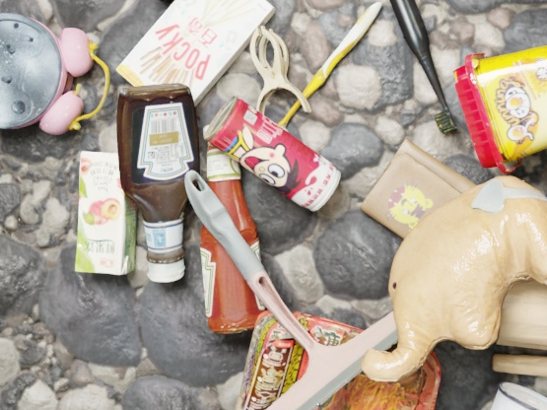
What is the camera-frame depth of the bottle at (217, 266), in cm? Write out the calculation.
Edges: (226, 153), (233, 334)
Real size across the line of sight ≈ 18.2 cm
Size in pixels = sqrt((233 - 226)^2 + (334 - 153)^2) = 181 px
Focal length ≈ 900 px
Depth = focal length * real size / size in pixels = 900 * 18.2 / 181 = 90.5 cm
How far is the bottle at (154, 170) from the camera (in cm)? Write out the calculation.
Edges: (155, 85), (166, 282)
Real size across the line of sight ≈ 19.7 cm
Size in pixels = sqrt((166 - 155)^2 + (282 - 85)^2) = 197 px
Depth = focal length * real size / size in pixels = 900 * 19.7 / 197 = 90.0 cm
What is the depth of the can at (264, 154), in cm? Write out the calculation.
Edges: (215, 115), (332, 195)
Real size across the line of sight ≈ 14.0 cm
Size in pixels = sqrt((332 - 215)^2 + (195 - 115)^2) = 142 px
Depth = focal length * real size / size in pixels = 900 * 14.0 / 142 = 88.7 cm
